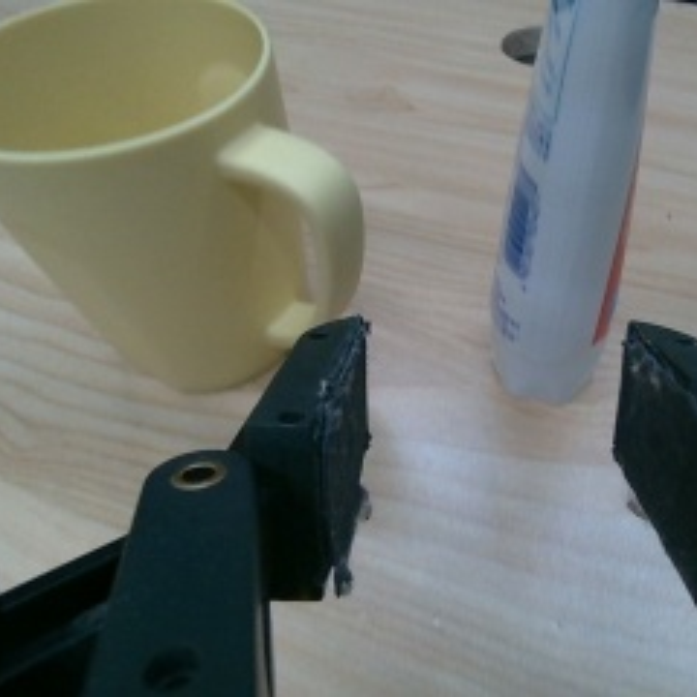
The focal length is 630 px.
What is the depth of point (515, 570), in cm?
17.9
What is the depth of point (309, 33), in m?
0.383
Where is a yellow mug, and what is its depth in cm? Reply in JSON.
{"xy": [103, 114], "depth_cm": 20.4}
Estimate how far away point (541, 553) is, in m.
0.182
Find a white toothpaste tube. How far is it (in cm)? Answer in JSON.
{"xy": [579, 149], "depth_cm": 14.3}
